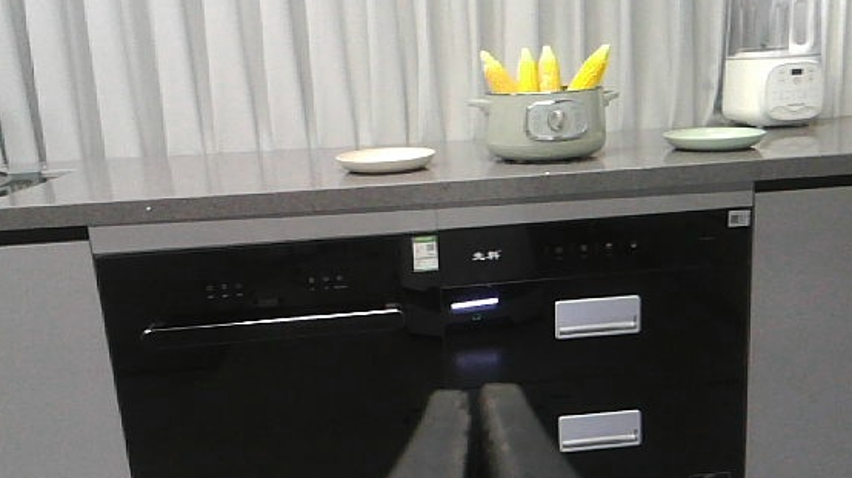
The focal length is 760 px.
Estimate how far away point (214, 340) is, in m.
1.341
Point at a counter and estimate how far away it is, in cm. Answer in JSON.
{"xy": [459, 188], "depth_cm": 132.5}
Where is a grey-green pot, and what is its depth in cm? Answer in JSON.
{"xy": [539, 126], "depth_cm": 140.6}
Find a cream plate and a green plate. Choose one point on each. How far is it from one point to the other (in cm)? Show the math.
Cream plate: pixel (385, 159), depth ≈ 151.5 cm
Green plate: pixel (714, 139), depth ≈ 146.4 cm
Difference in the image plane ≈ 63.9 cm
Depth difference = 151.5 − 146.4 = 5.1 cm
Distance = √(difference in the image plane² + depth difference²) = √(63.9² + 5.1²) = 64.1 cm
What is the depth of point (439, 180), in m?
1.324
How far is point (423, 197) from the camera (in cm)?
132.2
